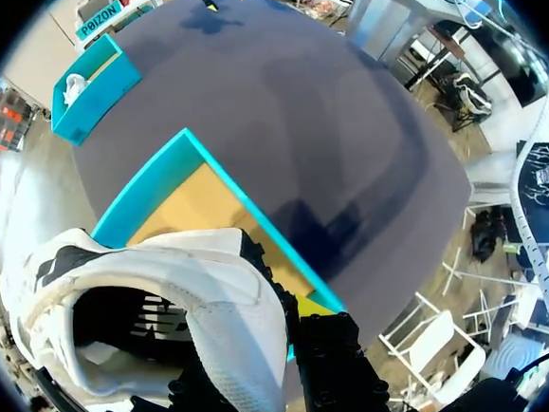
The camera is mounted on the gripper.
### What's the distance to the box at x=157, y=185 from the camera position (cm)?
32.7 cm

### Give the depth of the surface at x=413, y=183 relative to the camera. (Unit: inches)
17.4 in

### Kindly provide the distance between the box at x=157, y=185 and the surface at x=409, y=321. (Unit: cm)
183.3 cm

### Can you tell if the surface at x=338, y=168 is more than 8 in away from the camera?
yes

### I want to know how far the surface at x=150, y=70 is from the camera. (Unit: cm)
44.0 cm

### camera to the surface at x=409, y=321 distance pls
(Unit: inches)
45.7 in

